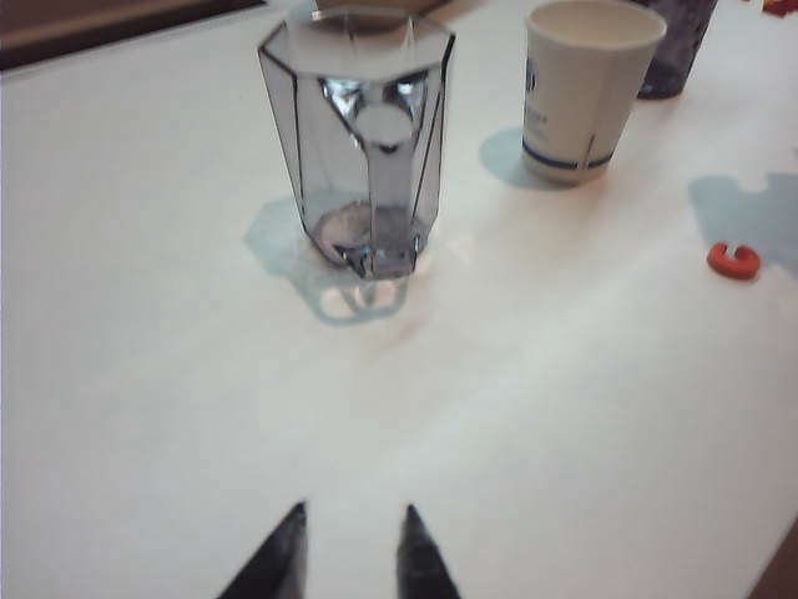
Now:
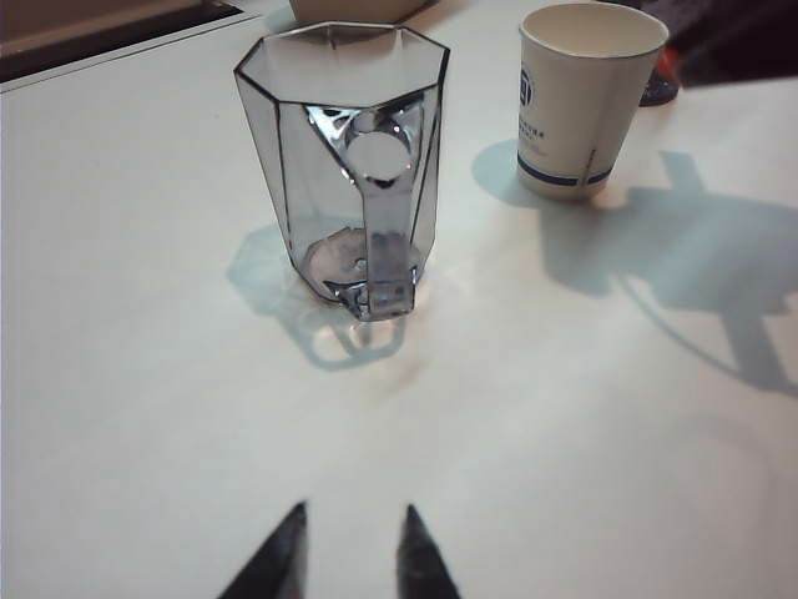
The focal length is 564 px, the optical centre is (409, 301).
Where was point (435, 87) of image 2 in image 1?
[439, 66]
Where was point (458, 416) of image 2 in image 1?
[451, 370]
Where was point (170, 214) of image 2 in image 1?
[194, 185]
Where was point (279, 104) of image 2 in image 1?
[297, 78]
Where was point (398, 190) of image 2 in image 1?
[400, 156]
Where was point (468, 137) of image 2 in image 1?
[477, 124]
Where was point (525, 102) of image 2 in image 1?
[529, 89]
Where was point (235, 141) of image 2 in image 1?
[256, 121]
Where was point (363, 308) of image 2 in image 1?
[367, 269]
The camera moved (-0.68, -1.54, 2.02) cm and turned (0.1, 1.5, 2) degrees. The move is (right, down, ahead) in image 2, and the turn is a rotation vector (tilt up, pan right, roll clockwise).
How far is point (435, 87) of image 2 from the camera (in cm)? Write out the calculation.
Match in image 1: (439, 66)
Lens distortion: small
With the camera's turn undone = (439, 66) rotated by (-0.1, -1.5, -2) degrees = (416, 67)
Shift in y = 67 − 87 = -20 px
Pixels from centre = 67 − 301 = -234 px
Depth = (focal length × move down − pixels from centre × move ahead) ÷ shift = (564 × (-1.54) − (-234) × 2.02) ÷ (-20) = (-868.56 − (-472.68)) ÷ (-20) = -395.88 ÷ (-20) = 19.8 cm
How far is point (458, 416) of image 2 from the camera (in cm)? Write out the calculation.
Match in image 1: (451, 370)
Lens distortion: small
With the camera's turn undone = (451, 370) rotated by (-0.1, -1.5, -2) degrees = (439, 370)
Shift in y = 370 − 416 = -46 px
Pixels from centre = 370 − 301 = 69 px
Depth = (focal length × move down − pixels from centre × move ahead) ÷ shift = (564 × (-1.54) − 69 × 2.02) ÷ (-46) = (-868.56 − 139.38) ÷ (-46) = -1007.94 ÷ (-46) = 21.9 cm
